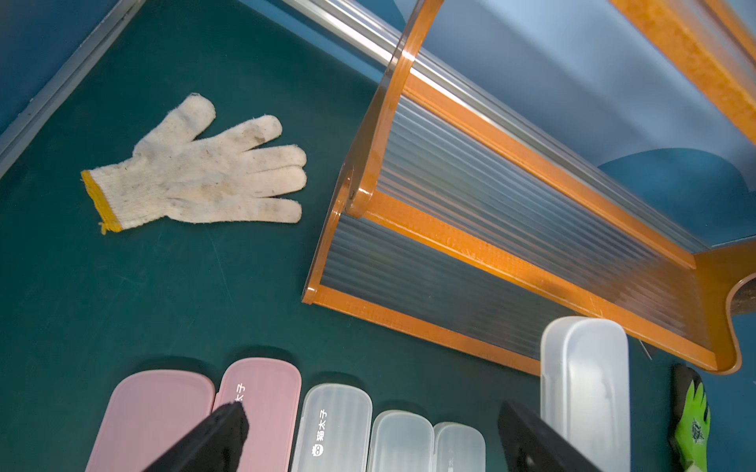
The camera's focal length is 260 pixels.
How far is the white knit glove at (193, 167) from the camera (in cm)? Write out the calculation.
True size ≈ 14.3 cm
Opposite edges: (189, 95), (197, 222)
Size in the image = √((197 − 189)² + (222 − 95)²) = 127 px
Distance = focal length × true size ÷ size in the image = 260 × 14.3 ÷ 127 = 29.3 cm
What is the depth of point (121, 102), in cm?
28.2
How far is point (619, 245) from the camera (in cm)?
30.0
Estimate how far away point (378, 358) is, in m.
0.317
